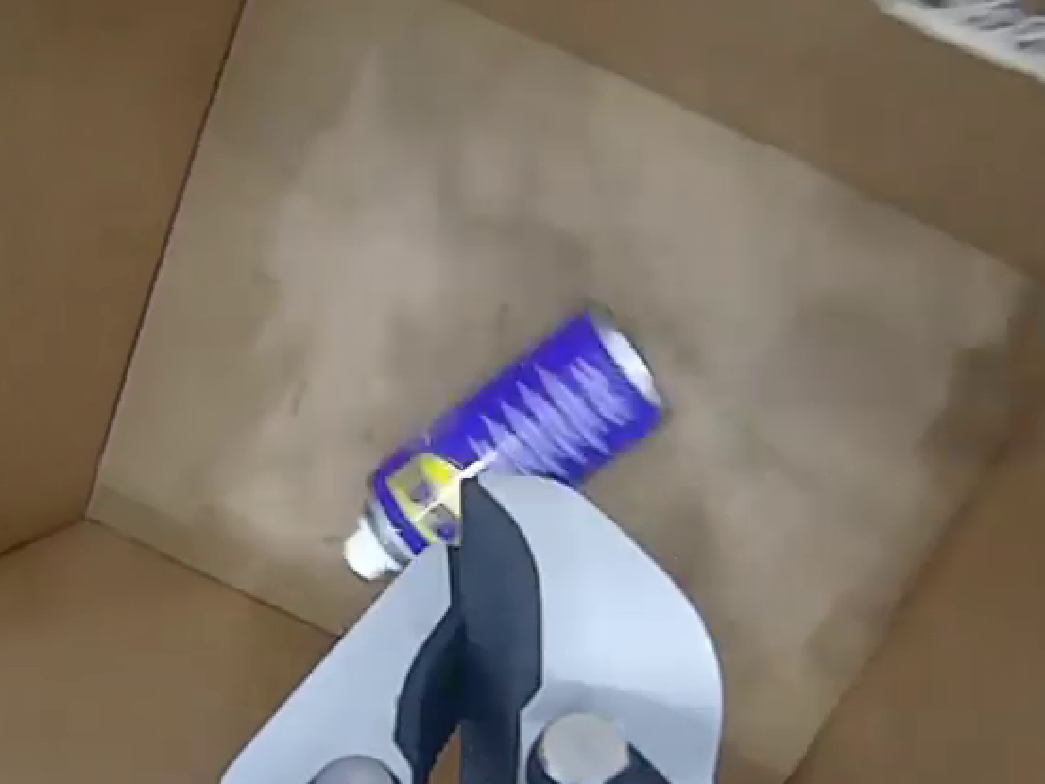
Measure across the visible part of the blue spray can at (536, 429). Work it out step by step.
Actual size: about 12.3 cm
Edge pixels: (351, 567), (640, 353)
Size in the image = sqrt((640 - 351)^2 + (567 - 353)^2) = 360 px
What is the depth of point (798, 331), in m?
0.309
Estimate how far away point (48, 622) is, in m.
0.284
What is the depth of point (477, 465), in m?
0.285
